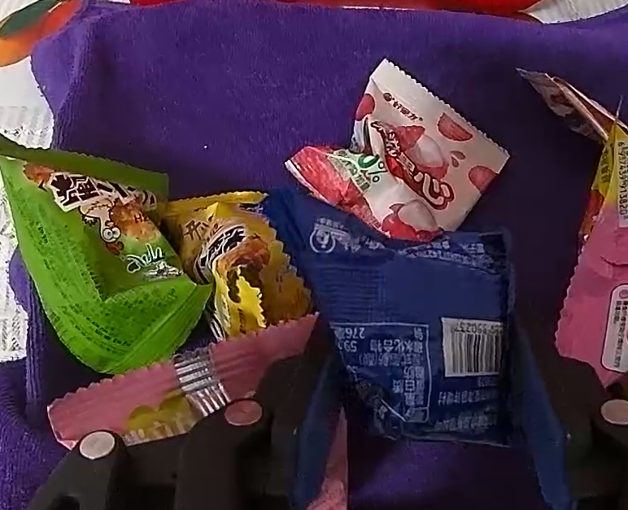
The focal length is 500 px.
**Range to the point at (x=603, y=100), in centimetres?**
Roughly 20.0 centimetres from the viewpoint.

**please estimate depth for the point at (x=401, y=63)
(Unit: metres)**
It's roughly 0.195 metres from the lens.

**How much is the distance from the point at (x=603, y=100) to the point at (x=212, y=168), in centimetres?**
Somewhere around 18.1 centimetres.

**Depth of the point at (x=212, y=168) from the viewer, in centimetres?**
19.1 centimetres or so.

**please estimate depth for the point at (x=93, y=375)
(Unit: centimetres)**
It's about 16.1 centimetres away.

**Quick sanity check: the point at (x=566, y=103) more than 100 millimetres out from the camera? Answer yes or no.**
Yes.

